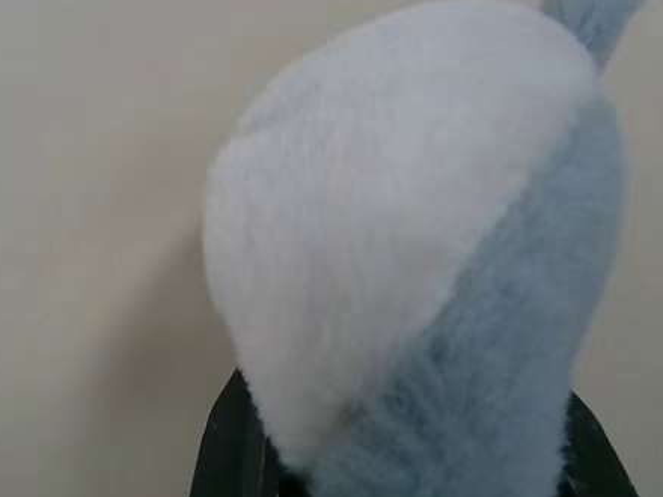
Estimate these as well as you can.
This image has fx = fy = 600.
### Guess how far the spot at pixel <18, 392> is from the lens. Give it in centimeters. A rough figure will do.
13 cm

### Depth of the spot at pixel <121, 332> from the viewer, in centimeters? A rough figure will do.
12 cm

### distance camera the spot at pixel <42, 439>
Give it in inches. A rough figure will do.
5 in

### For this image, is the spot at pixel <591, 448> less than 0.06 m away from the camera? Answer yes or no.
no

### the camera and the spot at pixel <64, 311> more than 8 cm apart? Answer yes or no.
yes

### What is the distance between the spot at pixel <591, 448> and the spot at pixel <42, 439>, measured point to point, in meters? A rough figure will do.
0.11 m

